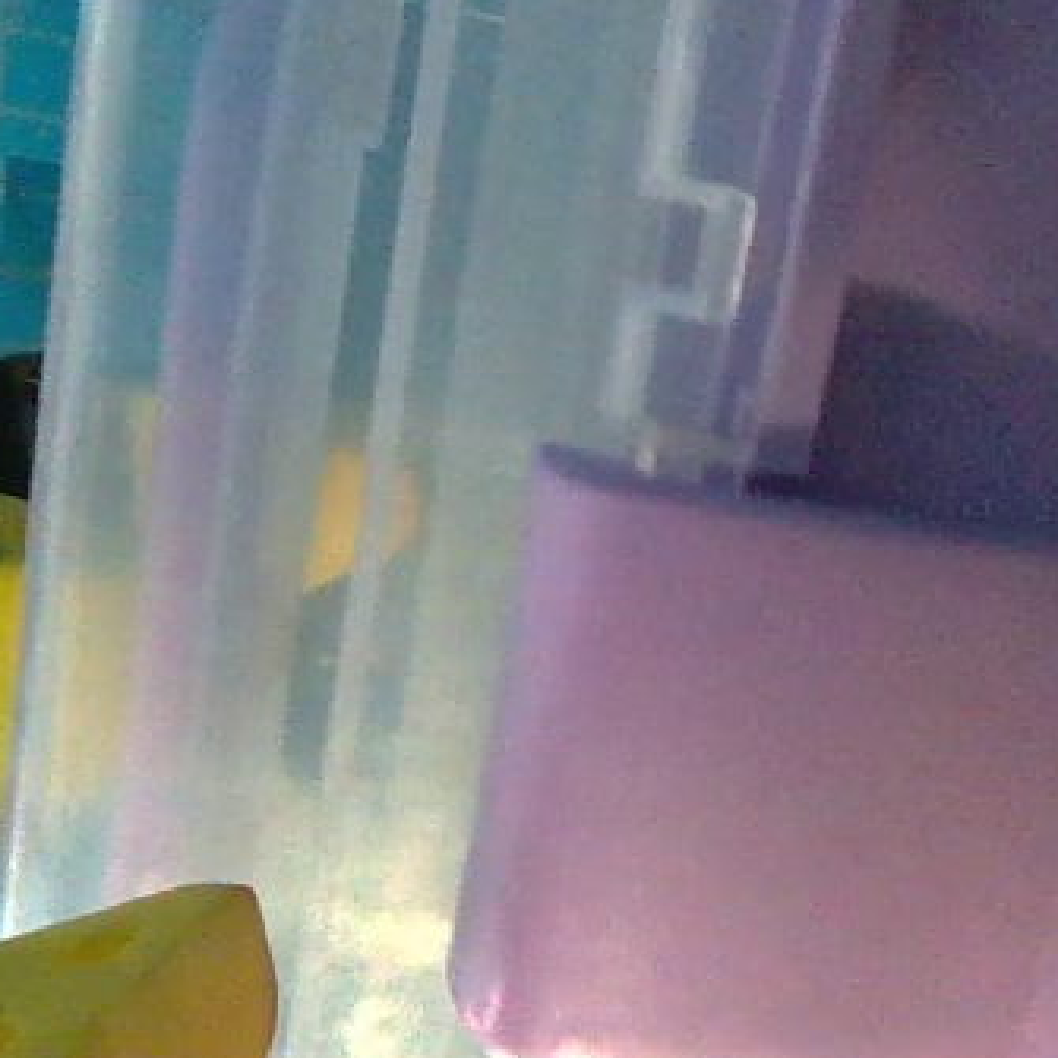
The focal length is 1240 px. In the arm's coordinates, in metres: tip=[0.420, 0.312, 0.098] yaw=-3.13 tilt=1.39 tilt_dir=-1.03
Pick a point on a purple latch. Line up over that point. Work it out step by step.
Purple latch: at (784, 778)
Where the gripper would land: (730, 945)
Offset right in the picture: about 0.007 m
Offset up in the picture: about 0.011 m
Picture right, in the arm's axes = (cos(yaw), sin(yaw)) = (cos(-3.13), sin(-3.13)) = (-1.000, -0.012)
Picture up, in the arm's axes = (-sin(yaw), cos(yaw)) = (0.012, -1.000)
Move = offset right * picture right + offset up * picture up = 0.007 * (-1.000, -0.012) + 0.011 * (0.012, -1.000) = (-0.007, -0.011) m
Goal = tip + move = (0.420, 0.312) + (-0.007, -0.011) = (0.413, 0.301) m
Length of the move = sqrt((-0.007)^2 + (-0.011)^2) = 0.013 m
Lined up to begin with (within 0.02 m)? 0.013 < 0.02, so yes
